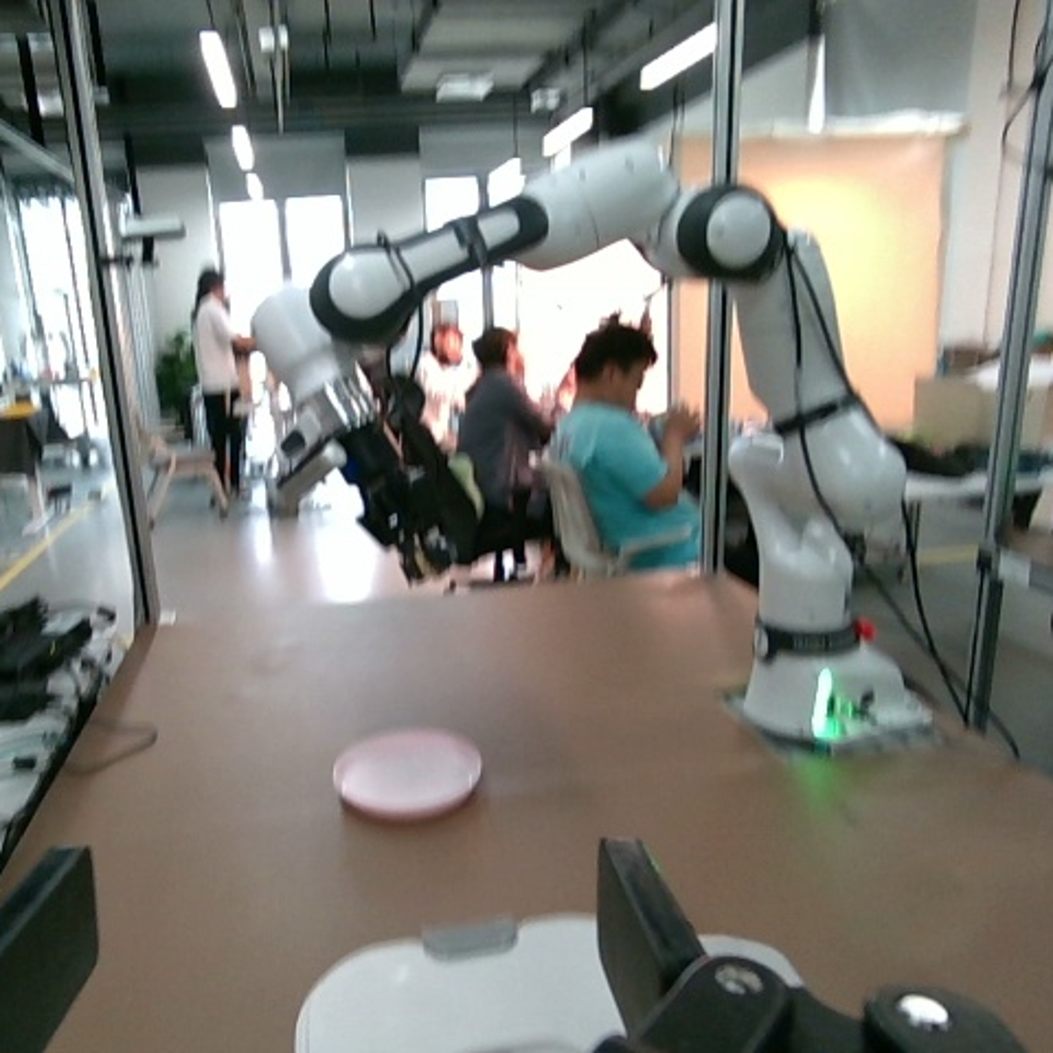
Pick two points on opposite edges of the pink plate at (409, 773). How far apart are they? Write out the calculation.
True size ~ 18.2 cm
Edge pixels: (334, 776), (481, 776)
Apparent size = 481 - 334 = 147 px
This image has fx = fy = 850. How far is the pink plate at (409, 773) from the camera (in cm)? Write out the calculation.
Distance from the camera = focal length * true size / apparent size = 850 * 18.2 / 147 = 105.2 cm
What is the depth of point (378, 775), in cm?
105.5
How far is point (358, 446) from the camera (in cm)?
87.8
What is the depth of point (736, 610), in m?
1.568
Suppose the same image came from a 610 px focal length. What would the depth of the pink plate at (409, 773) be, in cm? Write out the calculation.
Distance from the camera = focal length * true size / apparent size = 610 * 18.2 / 147 = 75.5 cm
